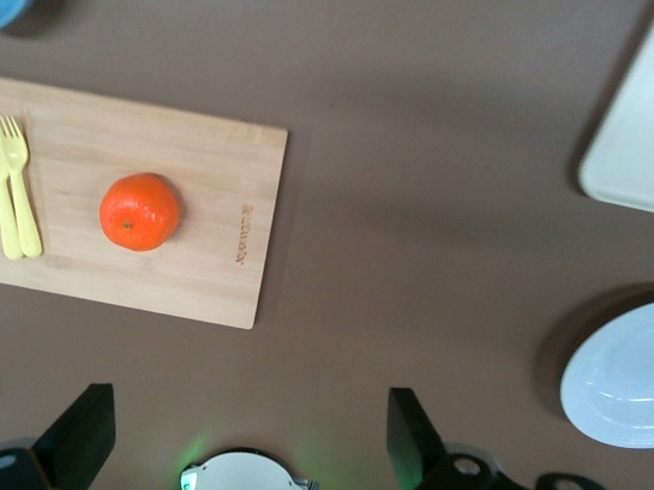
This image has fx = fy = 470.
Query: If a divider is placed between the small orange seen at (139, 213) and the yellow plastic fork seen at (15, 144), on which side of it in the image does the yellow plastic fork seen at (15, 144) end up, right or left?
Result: left
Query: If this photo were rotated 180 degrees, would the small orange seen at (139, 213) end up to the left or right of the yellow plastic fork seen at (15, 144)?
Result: left
